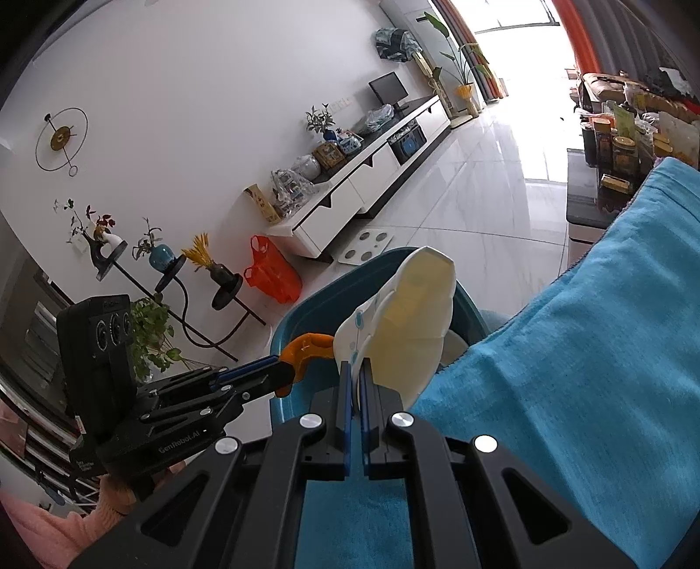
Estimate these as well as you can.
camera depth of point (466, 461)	0.065 m
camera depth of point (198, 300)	1.413 m
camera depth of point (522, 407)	0.088 m
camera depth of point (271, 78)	1.297 m
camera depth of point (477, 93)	2.035 m
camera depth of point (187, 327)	1.324 m
